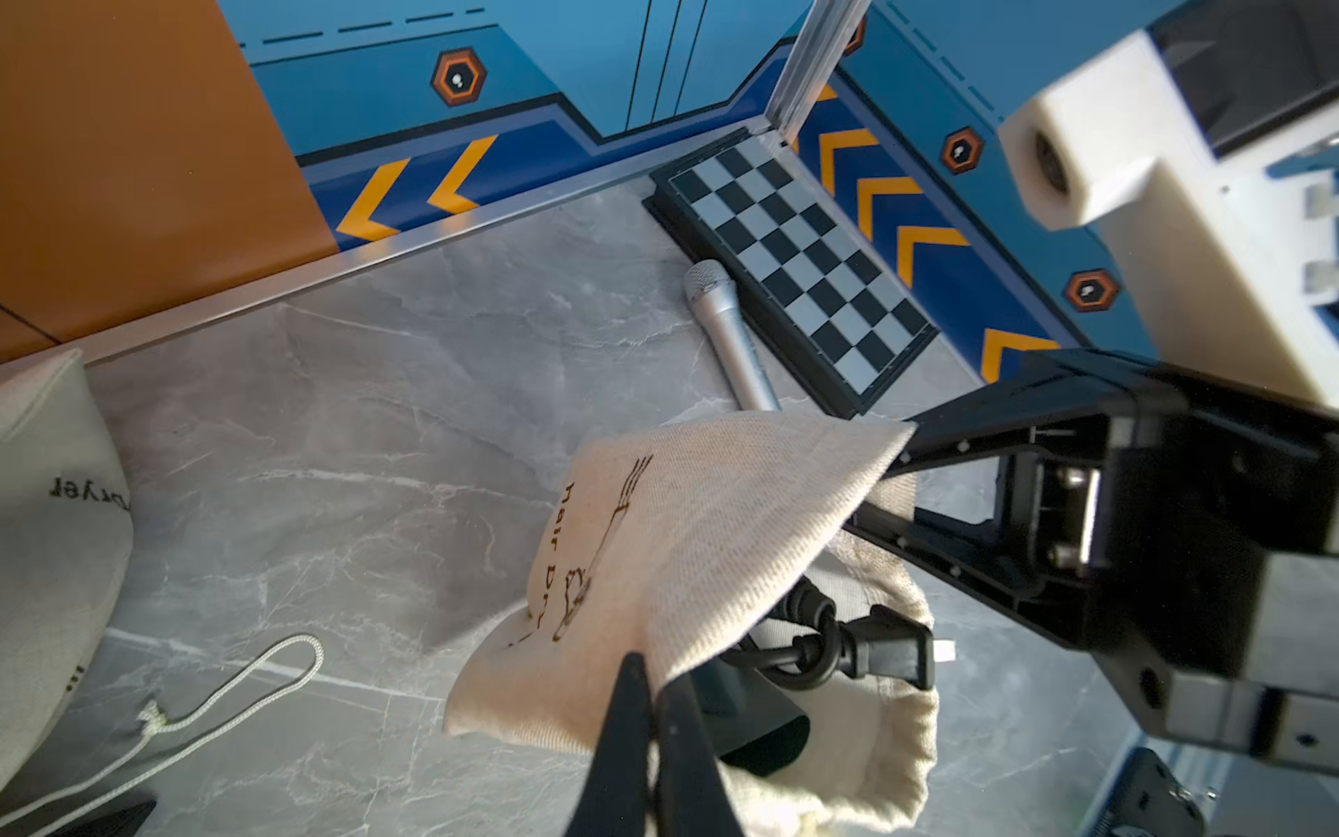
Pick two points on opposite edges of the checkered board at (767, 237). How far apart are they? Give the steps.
True span ~ 31.2 cm
Endpoints: (694, 153), (892, 380)
Span in the image = sqrt((892 - 694)**2 + (380 - 153)**2) = 301 px
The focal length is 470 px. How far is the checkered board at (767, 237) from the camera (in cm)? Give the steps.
Depth = focal length * true span / span in the image = 470 * 31.2 / 301 = 48.7 cm
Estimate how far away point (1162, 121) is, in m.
0.099
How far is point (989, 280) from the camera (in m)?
0.565
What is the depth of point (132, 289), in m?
0.359
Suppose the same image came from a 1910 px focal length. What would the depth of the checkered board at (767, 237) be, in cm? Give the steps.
Depth = focal length * true span / span in the image = 1910 * 31.2 / 301 = 198.0 cm
